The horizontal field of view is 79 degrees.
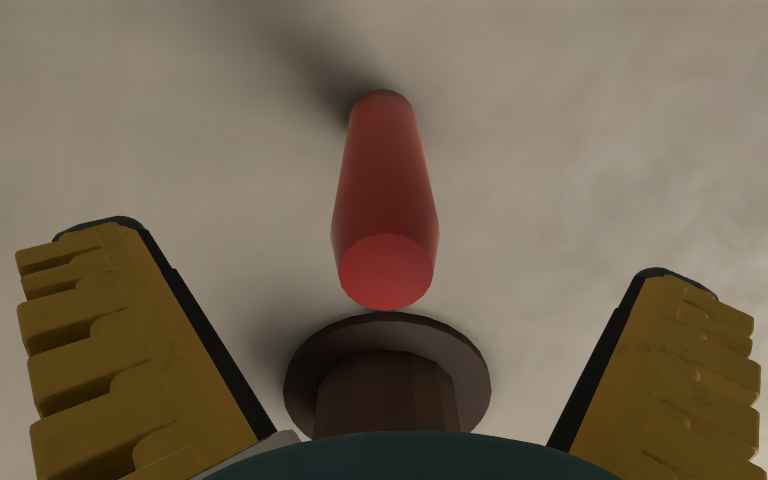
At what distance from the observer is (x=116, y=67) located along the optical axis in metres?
0.222

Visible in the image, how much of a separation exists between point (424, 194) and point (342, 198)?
0.025 m

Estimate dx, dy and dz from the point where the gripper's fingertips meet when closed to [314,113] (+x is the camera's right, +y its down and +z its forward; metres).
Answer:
(-0.037, -0.077, 0.117)

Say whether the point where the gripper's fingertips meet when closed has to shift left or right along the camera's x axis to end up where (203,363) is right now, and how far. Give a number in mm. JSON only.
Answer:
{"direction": "left", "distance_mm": 30}

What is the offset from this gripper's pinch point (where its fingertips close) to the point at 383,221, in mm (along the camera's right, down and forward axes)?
(-2, -18, 6)

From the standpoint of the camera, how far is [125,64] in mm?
221

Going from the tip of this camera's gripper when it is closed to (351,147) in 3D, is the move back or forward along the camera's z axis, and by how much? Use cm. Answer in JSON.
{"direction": "forward", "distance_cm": 5.8}

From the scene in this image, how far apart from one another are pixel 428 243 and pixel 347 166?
0.166 ft

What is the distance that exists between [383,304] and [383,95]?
0.121 m

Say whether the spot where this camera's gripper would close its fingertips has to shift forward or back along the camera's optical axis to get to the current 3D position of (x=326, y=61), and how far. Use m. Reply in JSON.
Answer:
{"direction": "forward", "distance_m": 0.103}

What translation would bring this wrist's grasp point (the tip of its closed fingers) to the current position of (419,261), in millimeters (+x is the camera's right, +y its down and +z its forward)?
(7, -8, 7)

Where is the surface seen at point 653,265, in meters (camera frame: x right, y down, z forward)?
(0.166, 0.016, 0.286)

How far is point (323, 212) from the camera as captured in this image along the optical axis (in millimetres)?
264

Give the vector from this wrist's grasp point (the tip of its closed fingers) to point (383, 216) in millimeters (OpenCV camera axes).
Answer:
(-2, -20, 7)

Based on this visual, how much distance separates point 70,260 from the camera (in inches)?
3.51

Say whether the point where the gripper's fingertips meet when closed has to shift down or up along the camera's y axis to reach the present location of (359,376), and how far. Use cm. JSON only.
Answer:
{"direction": "down", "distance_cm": 7.3}

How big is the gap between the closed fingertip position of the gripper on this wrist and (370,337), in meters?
0.193

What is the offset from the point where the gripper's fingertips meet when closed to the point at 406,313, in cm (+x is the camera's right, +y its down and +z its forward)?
(1.3, 3.5, 18.7)

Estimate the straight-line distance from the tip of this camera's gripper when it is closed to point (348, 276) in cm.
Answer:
1.6

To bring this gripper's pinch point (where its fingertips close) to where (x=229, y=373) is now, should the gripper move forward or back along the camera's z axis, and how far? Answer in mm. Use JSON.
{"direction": "back", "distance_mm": 45}
